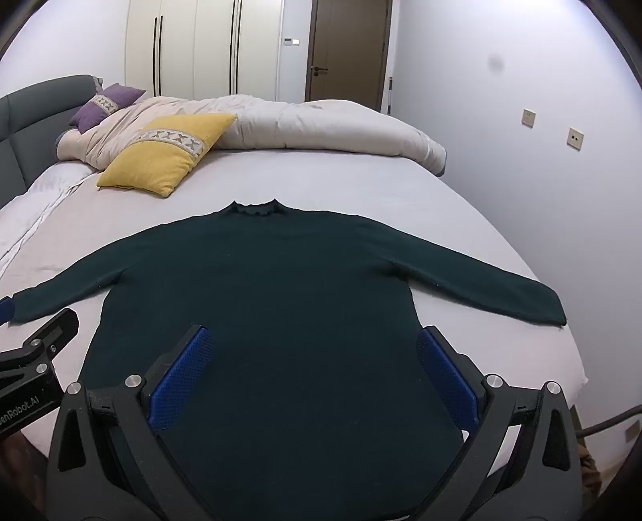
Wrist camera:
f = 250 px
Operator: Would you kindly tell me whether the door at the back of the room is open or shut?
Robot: The door appears to be shut.
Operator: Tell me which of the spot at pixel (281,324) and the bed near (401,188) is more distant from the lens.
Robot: bed near (401,188)
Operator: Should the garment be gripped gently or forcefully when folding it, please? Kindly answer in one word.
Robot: Gently
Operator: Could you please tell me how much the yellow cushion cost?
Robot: I'm afraid I can't tell the yellow cushion's price from the photo.
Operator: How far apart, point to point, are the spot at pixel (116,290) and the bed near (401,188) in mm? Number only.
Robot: 775
